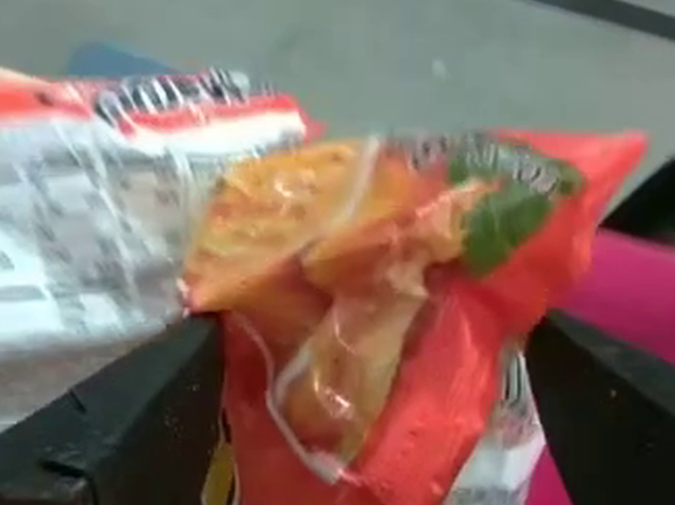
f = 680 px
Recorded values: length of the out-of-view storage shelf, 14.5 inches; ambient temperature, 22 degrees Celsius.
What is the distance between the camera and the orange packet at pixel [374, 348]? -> 99 millimetres
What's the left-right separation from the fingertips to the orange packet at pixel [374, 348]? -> left: 3 millimetres
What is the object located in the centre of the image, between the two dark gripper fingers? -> It is a shiny, crumpled plastic packet.
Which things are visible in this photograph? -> The visible things are two dark gripper fingers, plastic packets, a bright pink item, a partly hidden blue item and a grey surface.
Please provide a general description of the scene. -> Two dark gripper fingers extend from the lower corners of the view, with a glossy red and orange packet between them. Another packet with a white, printed panel lies to the left, and a bright pink surface is visible at the right. The background is a plain grey surface, and the image is somewhat blurred.
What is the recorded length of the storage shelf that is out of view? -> 14.5 inches
